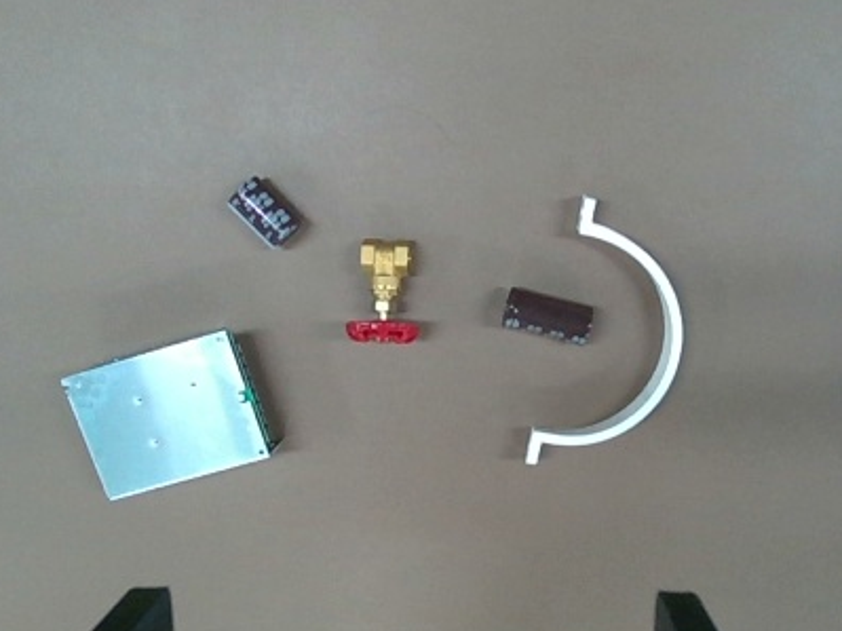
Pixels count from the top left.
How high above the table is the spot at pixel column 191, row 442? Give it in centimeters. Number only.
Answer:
3.8
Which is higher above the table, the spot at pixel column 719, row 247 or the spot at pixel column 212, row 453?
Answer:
spot at pixel column 212, row 453
